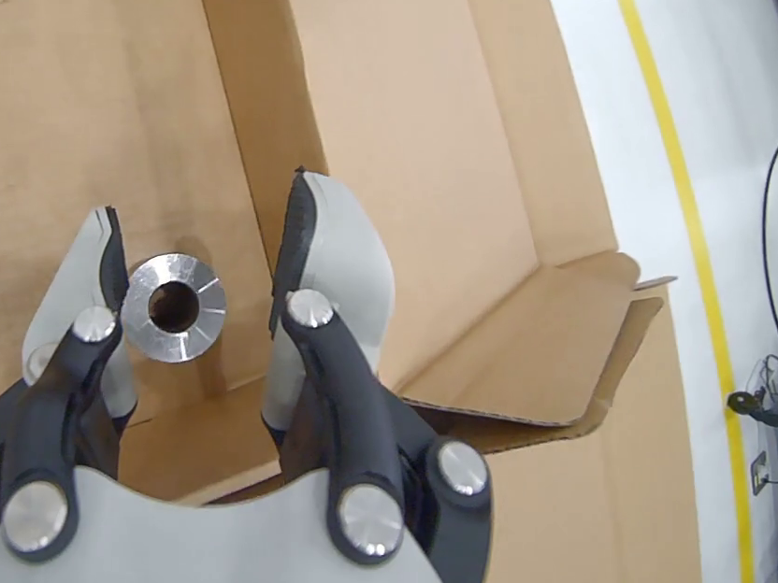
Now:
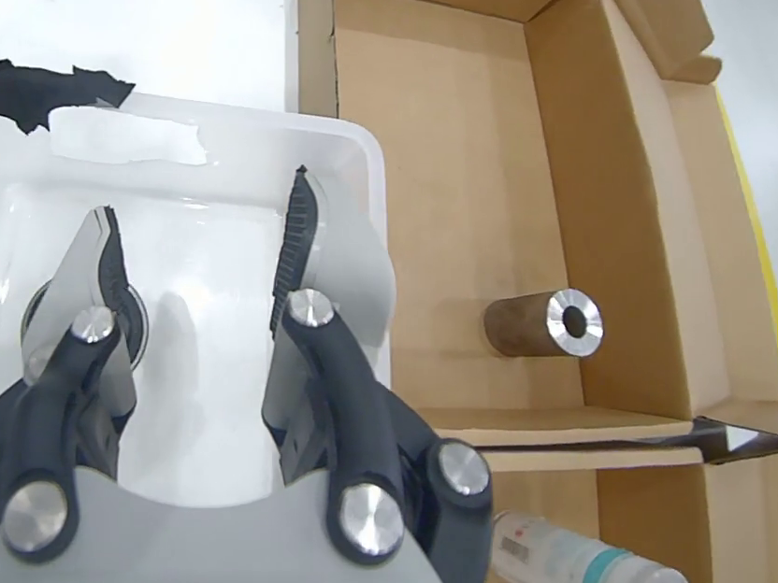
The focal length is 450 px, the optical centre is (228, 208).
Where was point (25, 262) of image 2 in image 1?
out of view
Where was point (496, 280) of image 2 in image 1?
[130, 233]
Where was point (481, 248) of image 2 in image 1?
[98, 191]
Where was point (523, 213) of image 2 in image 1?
[168, 115]
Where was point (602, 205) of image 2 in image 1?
[258, 78]
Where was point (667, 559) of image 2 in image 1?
hidden
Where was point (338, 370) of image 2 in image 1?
on the gripper
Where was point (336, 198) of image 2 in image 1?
moved
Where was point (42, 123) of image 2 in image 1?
out of view
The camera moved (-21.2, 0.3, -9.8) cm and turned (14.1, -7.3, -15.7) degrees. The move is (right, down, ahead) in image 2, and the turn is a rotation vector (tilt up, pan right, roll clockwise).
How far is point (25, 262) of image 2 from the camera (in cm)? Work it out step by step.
Match in image 1: out of view, so can't triangulate
Depth by eye ≈ 25.2 cm
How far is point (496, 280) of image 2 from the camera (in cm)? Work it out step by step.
Match in image 1: (130, 233)
Lens distortion: small
Corrected for the turn = (130, 233) rotated by (-14.1, 7.3, 15.7) degrees = (167, 324)
Parallax in x = 167 - 496 = -329 px
Pixels from centre = 167 - 228 = -61 px
Depth = (focal length · move right - pixels from centre · move ahead) / parallax = (450 · (-21.2) - (-61) · (-9.8)) / (-329) = (-9540 - 597.8) / (-329) = -10137.8 / (-329) = 30.8 cm
